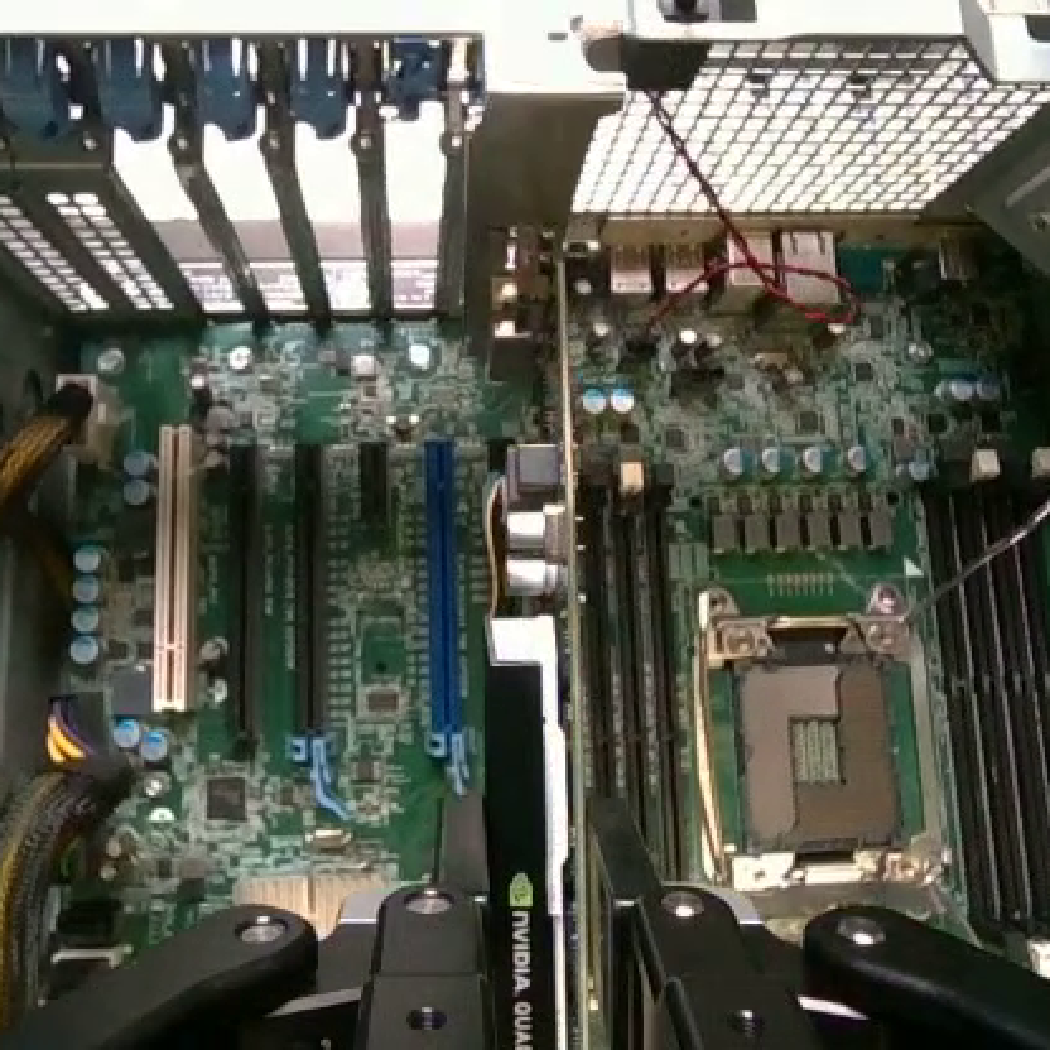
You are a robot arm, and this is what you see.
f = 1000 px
gripper aperture needed for the empty processor socket at pixel (814, 750)? No need to be exact. 5 cm.
The perforated grille at pixel (816, 142) and the empty processor socket at pixel (814, 750): which one is nearer to the camera? The perforated grille.
I'd like to know the distance between the empty processor socket at pixel (814, 750) and the perforated grille at pixel (816, 142). No need to be exact. 18 cm.
